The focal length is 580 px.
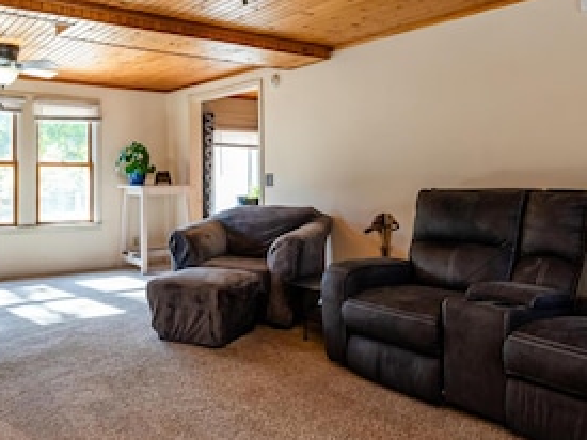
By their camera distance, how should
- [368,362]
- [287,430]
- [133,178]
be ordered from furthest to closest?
[133,178] > [368,362] > [287,430]

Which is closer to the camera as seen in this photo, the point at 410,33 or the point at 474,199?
the point at 474,199

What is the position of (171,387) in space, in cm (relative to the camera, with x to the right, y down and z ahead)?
(-70, 92, 333)

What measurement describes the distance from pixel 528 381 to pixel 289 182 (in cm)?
334

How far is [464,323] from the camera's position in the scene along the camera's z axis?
3006 millimetres

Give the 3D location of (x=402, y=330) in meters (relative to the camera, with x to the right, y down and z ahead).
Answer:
(0.56, 0.56, 3.24)

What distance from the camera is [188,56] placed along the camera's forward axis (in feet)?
17.2

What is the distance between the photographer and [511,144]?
4.01m

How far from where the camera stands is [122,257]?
24.1ft

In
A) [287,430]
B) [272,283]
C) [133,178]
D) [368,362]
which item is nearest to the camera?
[287,430]

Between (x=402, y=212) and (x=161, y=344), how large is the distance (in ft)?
6.94

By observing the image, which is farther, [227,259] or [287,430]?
[227,259]

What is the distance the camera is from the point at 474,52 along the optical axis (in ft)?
13.6

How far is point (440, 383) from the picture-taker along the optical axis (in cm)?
314

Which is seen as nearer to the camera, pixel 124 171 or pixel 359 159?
pixel 359 159

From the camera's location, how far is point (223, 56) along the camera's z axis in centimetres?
523

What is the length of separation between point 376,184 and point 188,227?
1661mm

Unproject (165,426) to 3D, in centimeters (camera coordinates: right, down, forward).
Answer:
(-62, 96, 285)

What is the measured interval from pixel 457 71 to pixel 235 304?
232 cm

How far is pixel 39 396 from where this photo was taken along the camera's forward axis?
124 inches

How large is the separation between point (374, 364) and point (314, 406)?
49 cm

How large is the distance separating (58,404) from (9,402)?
0.89 feet

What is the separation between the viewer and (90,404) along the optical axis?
307 centimetres
